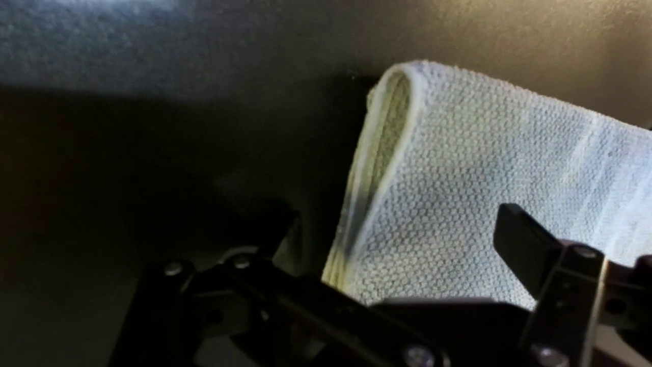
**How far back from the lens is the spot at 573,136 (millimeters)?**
I'd estimate 228 millimeters.

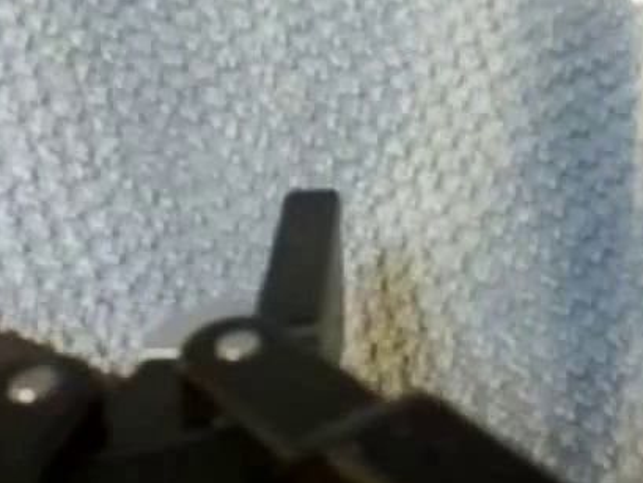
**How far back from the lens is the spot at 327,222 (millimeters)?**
I'd estimate 149 millimeters.

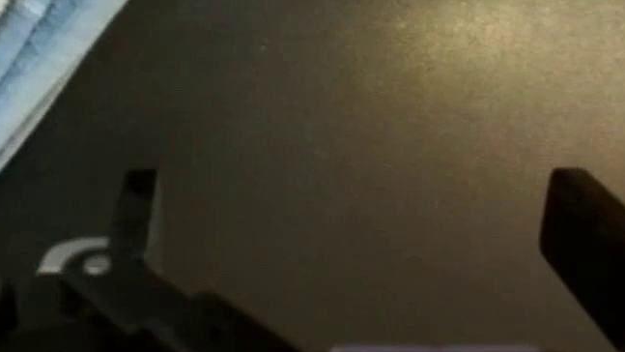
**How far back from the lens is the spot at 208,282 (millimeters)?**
I'd estimate 227 millimeters.

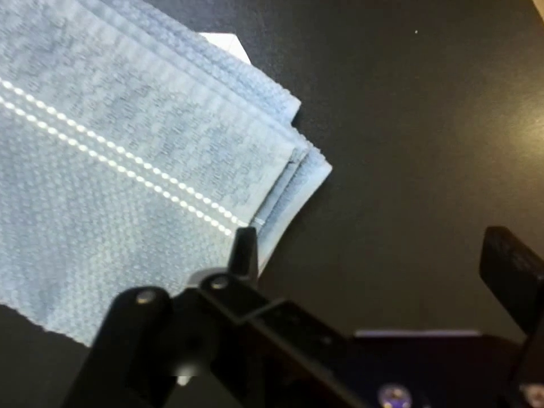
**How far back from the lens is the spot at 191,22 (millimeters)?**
I'd estimate 271 millimeters.

